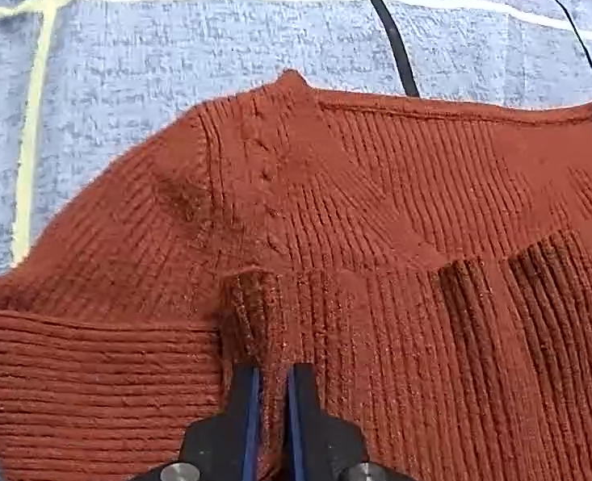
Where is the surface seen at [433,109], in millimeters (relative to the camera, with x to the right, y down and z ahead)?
(63, -59, 214)

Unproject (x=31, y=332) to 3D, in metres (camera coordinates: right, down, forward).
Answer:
(-0.073, 0.025, 0.121)

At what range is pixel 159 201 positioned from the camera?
0.16 meters

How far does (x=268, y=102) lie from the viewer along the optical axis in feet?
0.60

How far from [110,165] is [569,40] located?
11.64 inches

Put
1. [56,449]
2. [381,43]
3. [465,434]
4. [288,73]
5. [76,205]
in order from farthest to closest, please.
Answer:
[381,43], [288,73], [76,205], [465,434], [56,449]

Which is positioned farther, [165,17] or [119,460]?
[165,17]

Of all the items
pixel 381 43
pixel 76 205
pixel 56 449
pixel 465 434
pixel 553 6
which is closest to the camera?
pixel 56 449

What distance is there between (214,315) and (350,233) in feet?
0.18

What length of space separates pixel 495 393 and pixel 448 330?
0.082 ft

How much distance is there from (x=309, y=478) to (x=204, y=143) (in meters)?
0.12

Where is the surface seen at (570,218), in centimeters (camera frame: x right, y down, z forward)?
(12.3, -1.0, 19.8)

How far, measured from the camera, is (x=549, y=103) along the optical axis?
0.24 meters

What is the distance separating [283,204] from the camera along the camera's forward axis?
0.17m

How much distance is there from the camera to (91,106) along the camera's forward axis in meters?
0.18

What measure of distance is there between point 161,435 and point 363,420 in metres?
0.06

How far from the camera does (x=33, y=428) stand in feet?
0.37

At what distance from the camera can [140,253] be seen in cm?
14.7

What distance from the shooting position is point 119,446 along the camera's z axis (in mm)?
117

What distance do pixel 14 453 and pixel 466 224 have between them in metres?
0.17

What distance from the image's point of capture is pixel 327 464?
84 millimetres

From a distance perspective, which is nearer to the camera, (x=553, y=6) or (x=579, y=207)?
(x=579, y=207)

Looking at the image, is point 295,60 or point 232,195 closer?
point 232,195
